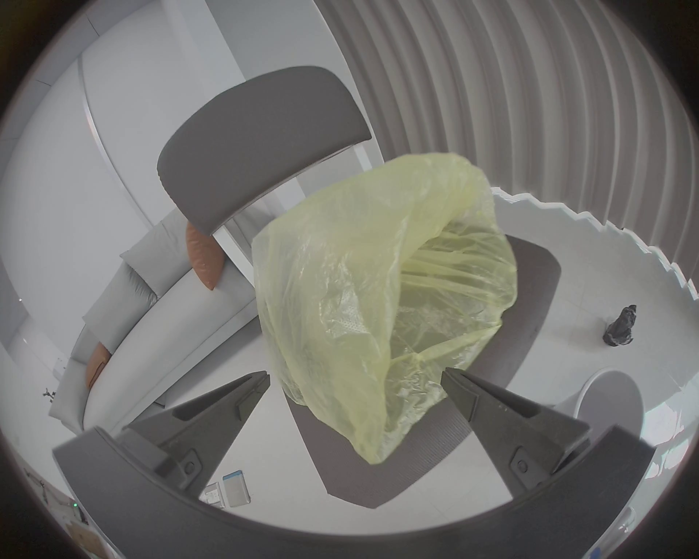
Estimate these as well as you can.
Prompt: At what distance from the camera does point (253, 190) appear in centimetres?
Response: about 30.5 cm

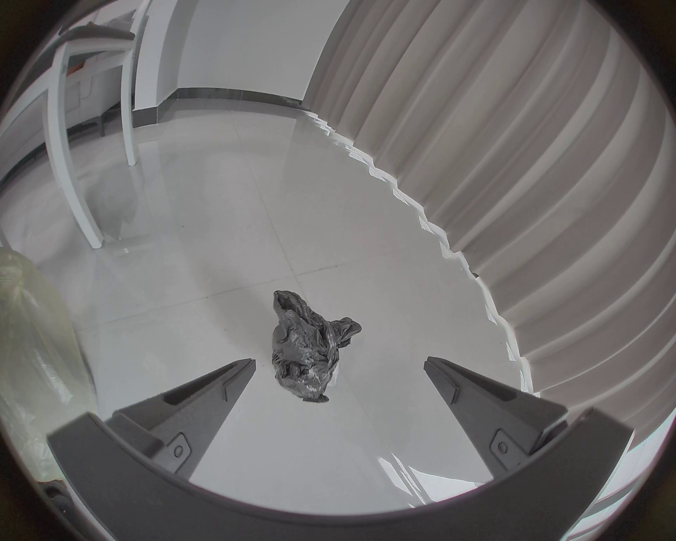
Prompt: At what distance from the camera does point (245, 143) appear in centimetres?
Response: about 64.2 cm

